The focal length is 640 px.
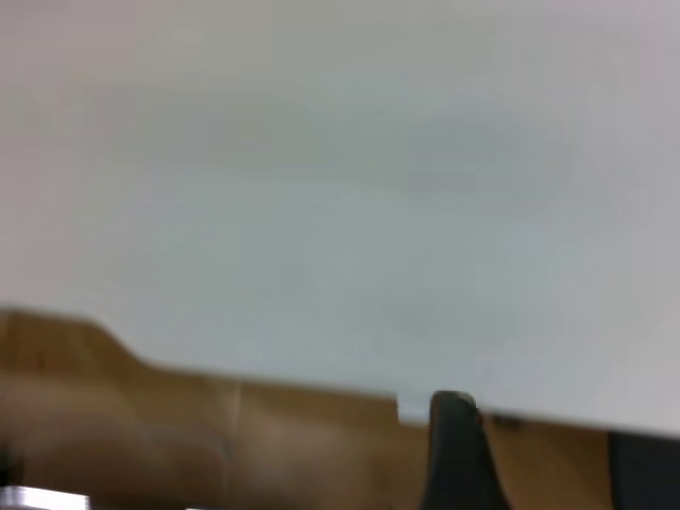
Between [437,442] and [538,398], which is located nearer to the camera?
[437,442]

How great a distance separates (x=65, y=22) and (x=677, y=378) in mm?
475

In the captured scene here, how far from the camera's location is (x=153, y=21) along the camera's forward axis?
1.489 ft

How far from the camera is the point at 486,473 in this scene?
3.77 inches

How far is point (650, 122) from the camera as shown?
0.451 m

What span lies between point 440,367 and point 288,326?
10.2 cm

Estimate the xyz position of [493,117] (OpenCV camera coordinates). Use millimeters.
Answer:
(110, -99, 449)

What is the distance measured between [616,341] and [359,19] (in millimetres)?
280

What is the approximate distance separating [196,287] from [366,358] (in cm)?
12.1

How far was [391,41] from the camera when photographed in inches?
17.95

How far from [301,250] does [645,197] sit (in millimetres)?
236

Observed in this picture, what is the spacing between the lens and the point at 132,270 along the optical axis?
16.76 inches

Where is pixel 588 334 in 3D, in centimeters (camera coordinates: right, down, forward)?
(16.6, 4.8, 42.5)

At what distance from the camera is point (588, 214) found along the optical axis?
17.30 inches

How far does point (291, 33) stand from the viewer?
45.5cm

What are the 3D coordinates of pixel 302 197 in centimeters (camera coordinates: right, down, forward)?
(-2.2, -4.3, 43.7)

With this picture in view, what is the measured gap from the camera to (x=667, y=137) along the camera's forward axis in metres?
0.450

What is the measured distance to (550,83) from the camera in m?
0.454

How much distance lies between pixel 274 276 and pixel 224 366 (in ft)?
0.216
